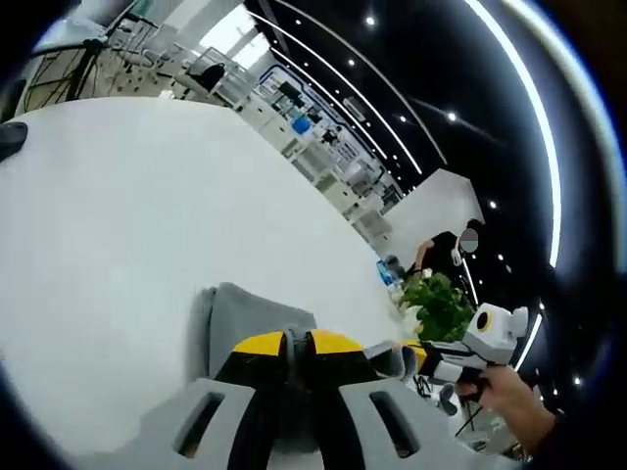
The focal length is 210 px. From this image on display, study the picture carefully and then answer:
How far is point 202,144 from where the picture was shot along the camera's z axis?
425 mm

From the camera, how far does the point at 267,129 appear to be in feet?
7.913

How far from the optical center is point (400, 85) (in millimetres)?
2701

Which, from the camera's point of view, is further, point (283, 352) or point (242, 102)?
point (242, 102)

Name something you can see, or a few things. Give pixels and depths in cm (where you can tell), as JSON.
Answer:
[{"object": "white table", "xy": [126, 225], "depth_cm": 17.1}, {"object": "grey towel", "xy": [249, 315]}, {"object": "green plant", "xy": [437, 305], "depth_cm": 64.8}]

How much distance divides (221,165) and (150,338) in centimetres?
41.1

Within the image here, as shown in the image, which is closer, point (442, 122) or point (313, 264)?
point (313, 264)

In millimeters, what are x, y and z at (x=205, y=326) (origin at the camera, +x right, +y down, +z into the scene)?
(-105, 93, 185)

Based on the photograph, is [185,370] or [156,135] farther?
[156,135]

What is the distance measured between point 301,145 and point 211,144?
7.830 feet

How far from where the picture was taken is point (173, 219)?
239 mm

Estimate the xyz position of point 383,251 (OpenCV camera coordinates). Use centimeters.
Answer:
(125.5, 21.5, 317.8)

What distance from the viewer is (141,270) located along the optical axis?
0.162 metres

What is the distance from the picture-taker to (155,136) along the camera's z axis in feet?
0.960

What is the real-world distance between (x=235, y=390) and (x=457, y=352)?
0.869 ft

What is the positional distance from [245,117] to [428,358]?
9.572ft

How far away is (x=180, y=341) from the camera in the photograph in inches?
6.05

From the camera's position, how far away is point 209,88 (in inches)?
70.03
